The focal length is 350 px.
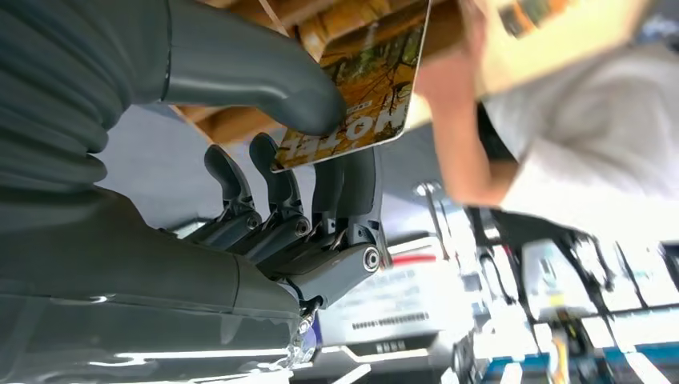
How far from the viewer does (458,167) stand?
37.6cm

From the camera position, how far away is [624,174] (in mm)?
361

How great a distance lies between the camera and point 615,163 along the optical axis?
1.214 ft

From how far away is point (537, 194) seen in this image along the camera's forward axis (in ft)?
1.255

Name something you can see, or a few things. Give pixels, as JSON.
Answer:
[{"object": "hotel card", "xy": [365, 88]}]

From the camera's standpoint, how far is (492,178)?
1.284ft
